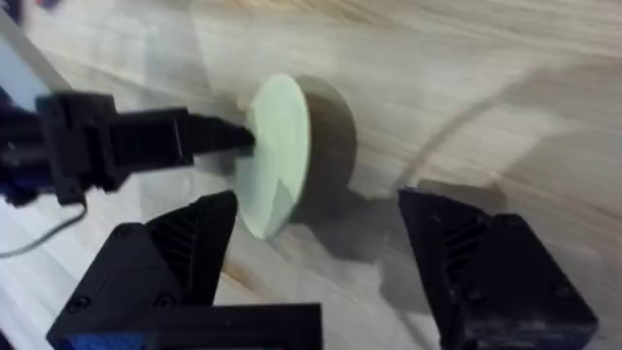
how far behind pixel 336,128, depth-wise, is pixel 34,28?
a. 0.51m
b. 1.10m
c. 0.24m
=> c
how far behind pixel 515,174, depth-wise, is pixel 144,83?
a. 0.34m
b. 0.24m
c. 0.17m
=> c
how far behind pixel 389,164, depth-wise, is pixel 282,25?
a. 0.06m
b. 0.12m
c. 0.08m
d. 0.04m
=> d
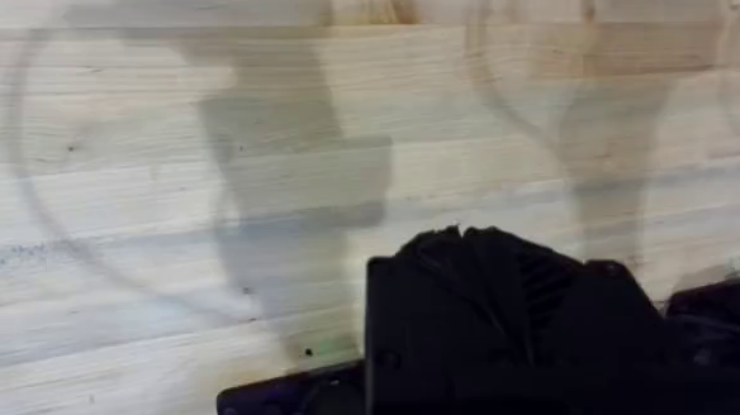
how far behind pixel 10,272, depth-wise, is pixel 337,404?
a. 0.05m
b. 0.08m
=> b
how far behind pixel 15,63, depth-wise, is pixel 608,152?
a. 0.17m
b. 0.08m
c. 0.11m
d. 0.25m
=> a
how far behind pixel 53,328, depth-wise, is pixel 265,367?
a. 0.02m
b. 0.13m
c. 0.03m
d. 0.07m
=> d
